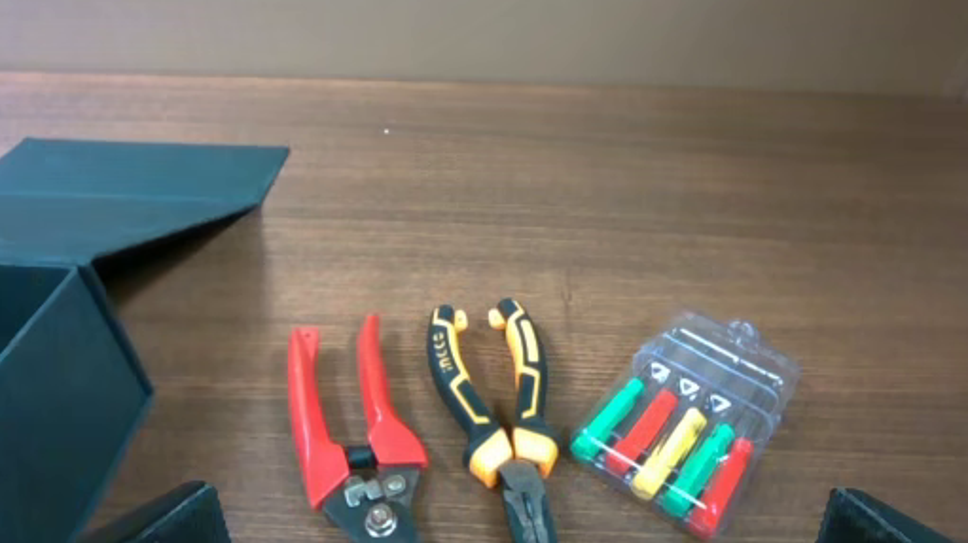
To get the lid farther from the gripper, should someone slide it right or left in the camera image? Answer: Left
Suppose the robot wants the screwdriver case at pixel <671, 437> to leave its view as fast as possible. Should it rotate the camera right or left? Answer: Left
